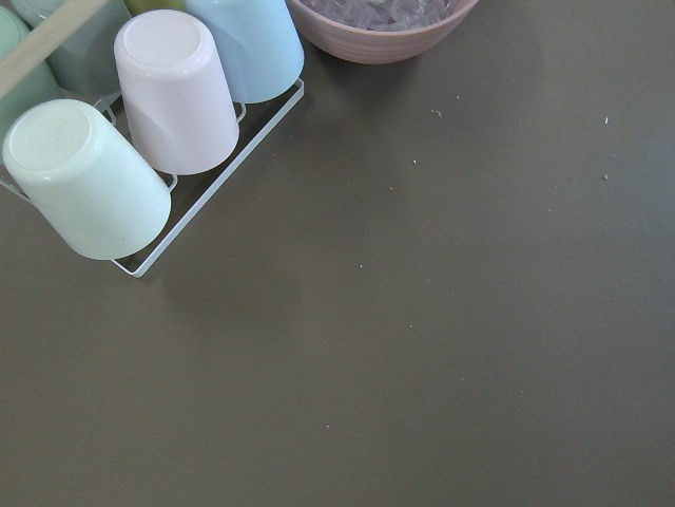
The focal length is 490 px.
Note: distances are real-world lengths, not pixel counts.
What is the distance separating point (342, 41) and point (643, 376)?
377 mm

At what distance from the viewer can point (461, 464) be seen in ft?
1.289

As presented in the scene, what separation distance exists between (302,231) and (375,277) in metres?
0.076

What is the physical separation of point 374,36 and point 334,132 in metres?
0.102

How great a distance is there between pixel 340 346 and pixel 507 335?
5.67 inches

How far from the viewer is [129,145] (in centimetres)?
29.7

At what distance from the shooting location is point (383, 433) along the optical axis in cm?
39.5

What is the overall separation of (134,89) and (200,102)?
0.124 feet

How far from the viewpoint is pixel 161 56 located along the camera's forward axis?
27.9 centimetres

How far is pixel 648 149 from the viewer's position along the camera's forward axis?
47.0cm

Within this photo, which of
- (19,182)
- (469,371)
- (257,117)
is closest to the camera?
(19,182)

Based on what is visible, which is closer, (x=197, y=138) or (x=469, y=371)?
(x=197, y=138)

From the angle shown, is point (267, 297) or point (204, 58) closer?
point (204, 58)

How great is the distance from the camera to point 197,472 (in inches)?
14.93

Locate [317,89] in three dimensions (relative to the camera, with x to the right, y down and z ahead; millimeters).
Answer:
(-19, -157, 463)

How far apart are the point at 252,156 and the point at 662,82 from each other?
41.4 centimetres

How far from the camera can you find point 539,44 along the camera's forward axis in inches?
19.26

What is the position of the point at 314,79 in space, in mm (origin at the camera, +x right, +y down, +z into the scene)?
(-22, -167, 465)

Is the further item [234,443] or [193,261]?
[193,261]

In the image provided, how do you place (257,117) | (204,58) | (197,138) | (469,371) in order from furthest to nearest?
(257,117)
(469,371)
(197,138)
(204,58)

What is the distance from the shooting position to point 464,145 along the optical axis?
1.505ft

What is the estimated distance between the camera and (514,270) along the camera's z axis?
433mm

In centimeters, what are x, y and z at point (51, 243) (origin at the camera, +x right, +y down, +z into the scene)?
(-24.2, -1.1, 41.3)
